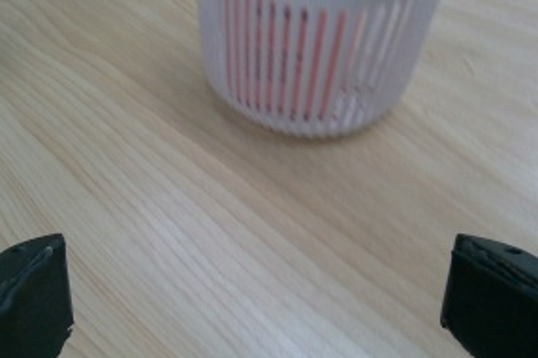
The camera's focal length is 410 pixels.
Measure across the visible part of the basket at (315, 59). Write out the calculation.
Physical span ≈ 11.2 cm
Edges: (205, 68), (412, 68)
Span in the image = 412 - 205 = 207 px
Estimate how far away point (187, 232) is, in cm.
20.3
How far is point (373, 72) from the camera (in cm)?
19.5
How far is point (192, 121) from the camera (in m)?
0.248
